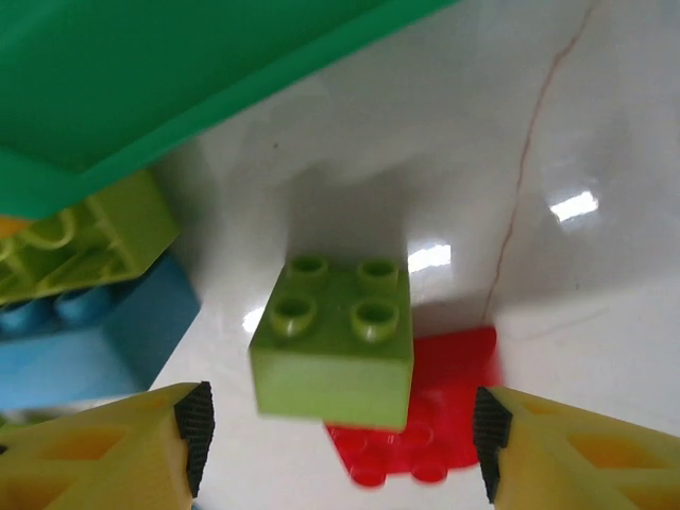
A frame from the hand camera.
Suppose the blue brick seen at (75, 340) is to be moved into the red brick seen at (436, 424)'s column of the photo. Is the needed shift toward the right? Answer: yes
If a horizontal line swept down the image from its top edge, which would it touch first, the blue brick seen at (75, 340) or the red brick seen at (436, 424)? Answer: the blue brick
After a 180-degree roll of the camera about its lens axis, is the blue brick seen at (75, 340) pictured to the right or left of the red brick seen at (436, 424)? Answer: right
